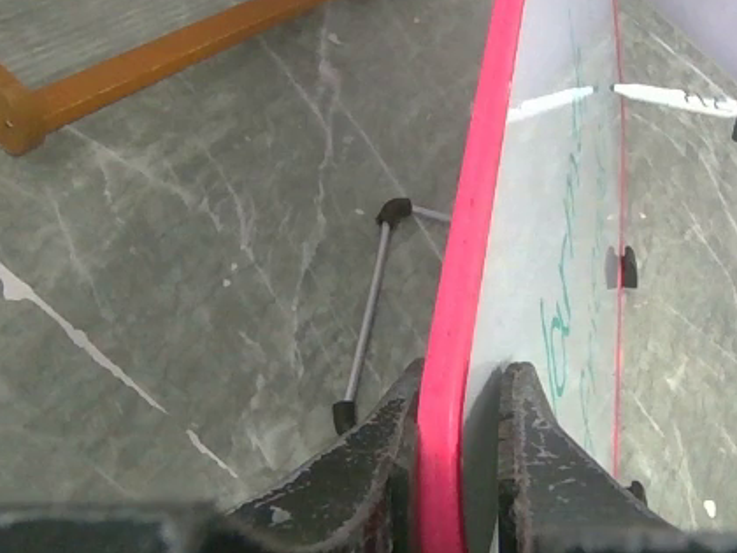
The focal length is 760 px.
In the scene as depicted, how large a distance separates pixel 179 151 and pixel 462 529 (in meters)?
0.387

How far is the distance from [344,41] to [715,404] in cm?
34.5

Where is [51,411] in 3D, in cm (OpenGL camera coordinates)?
(-13.0, -5.7, -34.3)

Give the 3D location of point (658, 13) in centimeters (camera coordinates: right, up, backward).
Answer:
(30.5, 27.8, -75.9)

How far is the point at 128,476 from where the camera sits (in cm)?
33.9

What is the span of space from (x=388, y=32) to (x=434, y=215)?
154 mm

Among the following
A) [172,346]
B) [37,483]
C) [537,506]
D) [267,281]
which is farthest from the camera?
[267,281]

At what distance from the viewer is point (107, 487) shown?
1.097 feet

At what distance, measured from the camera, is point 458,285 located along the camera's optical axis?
120 millimetres

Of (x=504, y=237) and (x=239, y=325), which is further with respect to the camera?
(x=239, y=325)

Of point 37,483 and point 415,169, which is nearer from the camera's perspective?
point 37,483

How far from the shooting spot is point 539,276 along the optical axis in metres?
0.171

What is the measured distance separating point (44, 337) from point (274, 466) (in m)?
0.114

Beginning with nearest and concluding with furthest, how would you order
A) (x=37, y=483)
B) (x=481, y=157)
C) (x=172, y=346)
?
(x=481, y=157), (x=37, y=483), (x=172, y=346)

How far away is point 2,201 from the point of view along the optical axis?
0.385 meters

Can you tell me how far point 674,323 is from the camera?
1.612ft

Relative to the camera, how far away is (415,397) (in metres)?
0.116

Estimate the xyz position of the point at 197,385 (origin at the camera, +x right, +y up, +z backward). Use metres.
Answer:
(-0.077, -0.050, -0.368)

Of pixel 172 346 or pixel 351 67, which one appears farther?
pixel 351 67

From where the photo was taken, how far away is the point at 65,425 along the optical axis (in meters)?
0.343

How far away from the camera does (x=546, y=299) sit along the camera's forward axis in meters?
0.182

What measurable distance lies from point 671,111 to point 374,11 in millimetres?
268

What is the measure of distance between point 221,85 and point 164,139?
0.183ft
